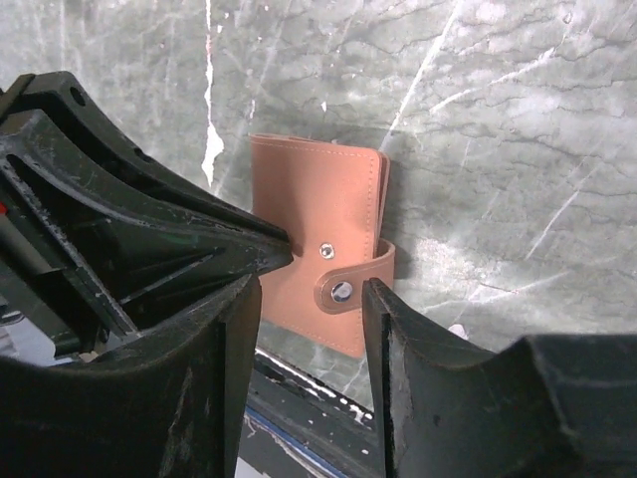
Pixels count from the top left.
| gripper advance to level with the card holder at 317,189 (centimeters) | 5.2 |
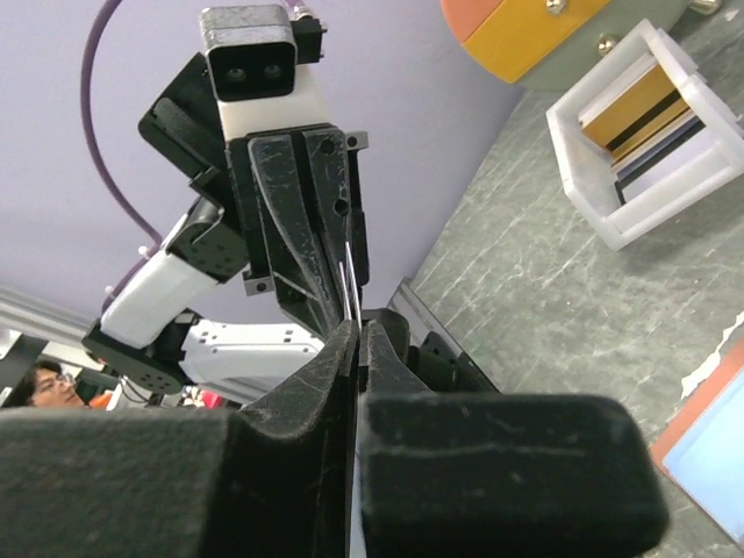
| gripper advance to level with the small white box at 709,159 (centimeters) | 20.0 |
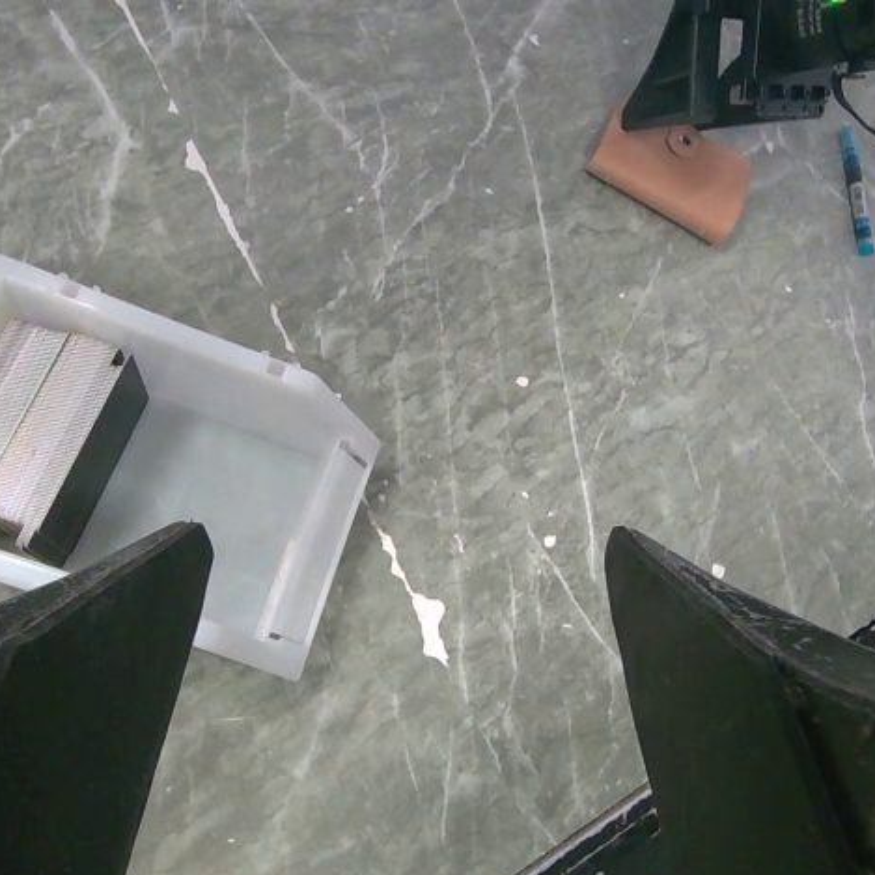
| gripper advance to level with the small white box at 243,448 (centimeters) | 16.0 |
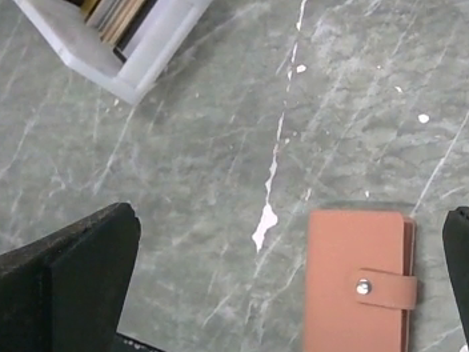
| gripper advance to level with the card holder at 360,280 (centimeters) | 7.8 |
